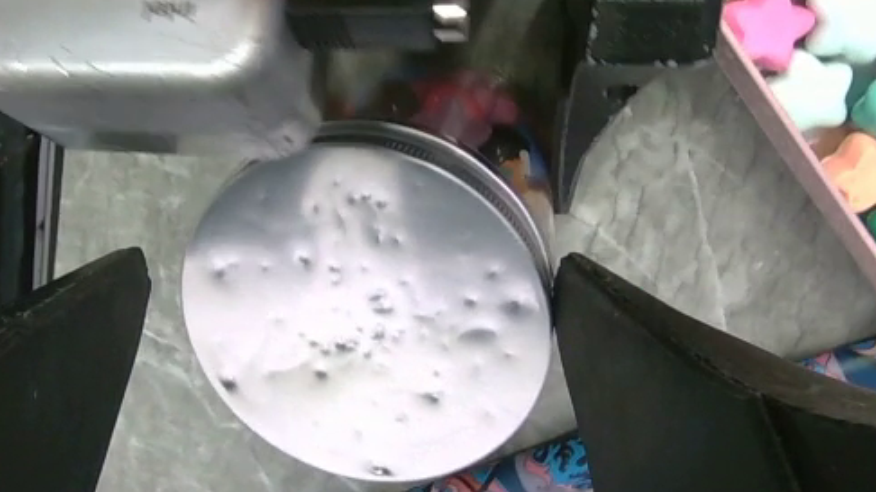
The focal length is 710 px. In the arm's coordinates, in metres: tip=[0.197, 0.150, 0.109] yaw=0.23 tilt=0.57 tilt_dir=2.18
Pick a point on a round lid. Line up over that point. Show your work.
Round lid: pixel (365, 274)
Spot straight below the gripper: (344, 268)
Offset right in the image: about 0.004 m
Offset up in the image: about -0.001 m
Image right, in the arm's axes = (cos(yaw), sin(yaw)) = (cos(0.23), sin(0.23)) = (0.974, 0.228)
Image up, in the arm's axes = (-sin(yaw), cos(yaw)) = (-0.228, 0.974)
Move = offset right * image right + offset up * image up = 0.004 * (0.974, 0.228) + (-0.001) * (-0.228, 0.974) = (0.004, 0.000) m
New position = tip + move = (0.197, 0.150) + (0.004, 0.000) = (0.201, 0.150) m
Length of the move = sqrt(0.004^2 + 0.000^2) = 0.004 m
Lined up before moving (within 0.02 m)? 0.004 < 0.02, so yes
